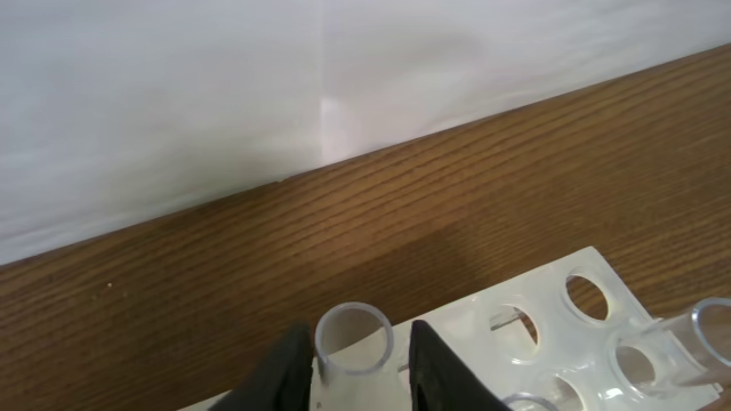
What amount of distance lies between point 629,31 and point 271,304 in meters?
0.351

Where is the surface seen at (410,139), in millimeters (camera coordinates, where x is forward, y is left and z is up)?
(279, -39, 51)

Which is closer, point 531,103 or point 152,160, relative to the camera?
point 152,160

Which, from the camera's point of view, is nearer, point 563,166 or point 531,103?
point 563,166

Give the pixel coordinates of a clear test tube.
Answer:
(355, 338)

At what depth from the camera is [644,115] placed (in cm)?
32.0

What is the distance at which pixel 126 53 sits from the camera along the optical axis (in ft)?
0.523

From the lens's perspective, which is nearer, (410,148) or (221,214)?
(221,214)

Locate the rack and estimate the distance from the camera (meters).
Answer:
(548, 331), 0.121 meters

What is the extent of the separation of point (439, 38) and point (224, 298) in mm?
200

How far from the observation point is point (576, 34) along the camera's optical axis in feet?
0.903

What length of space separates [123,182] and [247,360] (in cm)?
12.2

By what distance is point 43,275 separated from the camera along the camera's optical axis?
21.4cm

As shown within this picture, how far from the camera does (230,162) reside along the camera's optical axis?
22.8 cm

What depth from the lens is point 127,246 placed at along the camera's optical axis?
0.739ft

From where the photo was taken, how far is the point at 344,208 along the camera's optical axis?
244 mm

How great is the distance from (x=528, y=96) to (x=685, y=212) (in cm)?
14.1

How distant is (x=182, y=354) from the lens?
0.194 m

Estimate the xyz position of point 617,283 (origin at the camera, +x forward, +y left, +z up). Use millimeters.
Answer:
(130, -92, -27)
